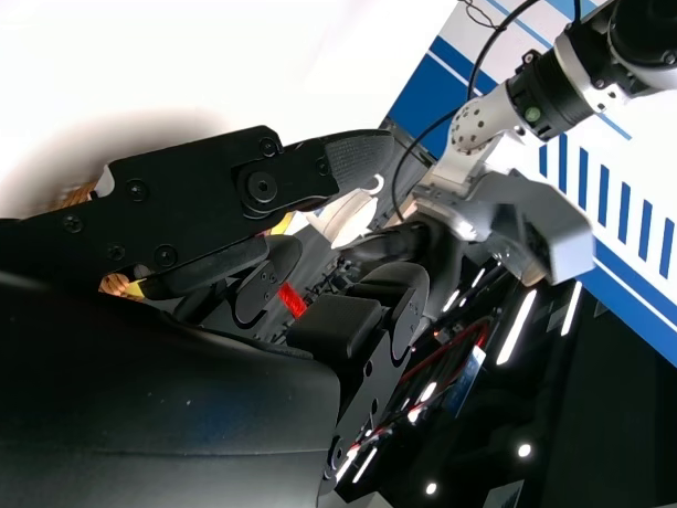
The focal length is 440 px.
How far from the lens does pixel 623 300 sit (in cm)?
112.7

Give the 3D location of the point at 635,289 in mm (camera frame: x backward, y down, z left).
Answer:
(-1098, 92, -758)

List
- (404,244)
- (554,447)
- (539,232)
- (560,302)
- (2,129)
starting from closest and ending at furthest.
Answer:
(2,129), (539,232), (404,244), (554,447), (560,302)

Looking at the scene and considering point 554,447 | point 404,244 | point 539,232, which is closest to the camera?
point 539,232

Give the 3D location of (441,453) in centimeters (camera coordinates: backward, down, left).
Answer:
(-355.9, 164.3, -84.5)

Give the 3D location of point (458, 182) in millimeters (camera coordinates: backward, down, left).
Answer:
(-370, -61, -102)

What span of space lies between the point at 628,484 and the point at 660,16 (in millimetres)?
2942

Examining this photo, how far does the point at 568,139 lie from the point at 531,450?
8.790ft

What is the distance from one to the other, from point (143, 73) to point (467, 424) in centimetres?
389.9

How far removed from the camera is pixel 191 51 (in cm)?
27.3

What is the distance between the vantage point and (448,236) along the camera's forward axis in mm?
368

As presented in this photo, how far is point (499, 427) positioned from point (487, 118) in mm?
3522

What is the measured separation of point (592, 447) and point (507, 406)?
0.805 m

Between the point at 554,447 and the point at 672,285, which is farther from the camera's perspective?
the point at 554,447

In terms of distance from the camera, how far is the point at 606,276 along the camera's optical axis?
1125mm

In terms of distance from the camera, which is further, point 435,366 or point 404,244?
point 435,366

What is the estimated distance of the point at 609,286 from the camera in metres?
1.134

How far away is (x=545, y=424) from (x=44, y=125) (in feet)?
11.635

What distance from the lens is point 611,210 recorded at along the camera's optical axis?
105.4 centimetres

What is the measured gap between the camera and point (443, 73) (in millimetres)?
1183

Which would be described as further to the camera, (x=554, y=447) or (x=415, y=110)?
(x=554, y=447)

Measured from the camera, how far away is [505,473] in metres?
3.010

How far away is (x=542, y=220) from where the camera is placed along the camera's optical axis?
29.5 centimetres
